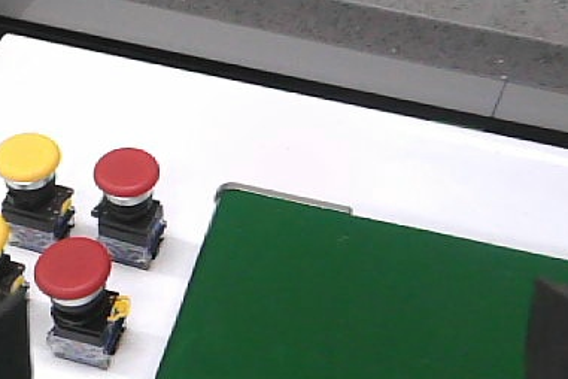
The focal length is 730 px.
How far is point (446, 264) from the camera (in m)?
0.405
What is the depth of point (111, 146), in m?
0.538
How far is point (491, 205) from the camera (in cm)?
53.3
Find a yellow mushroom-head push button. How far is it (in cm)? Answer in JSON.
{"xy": [36, 206], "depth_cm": 44.0}
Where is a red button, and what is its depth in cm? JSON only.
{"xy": [73, 267], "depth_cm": 37.1}
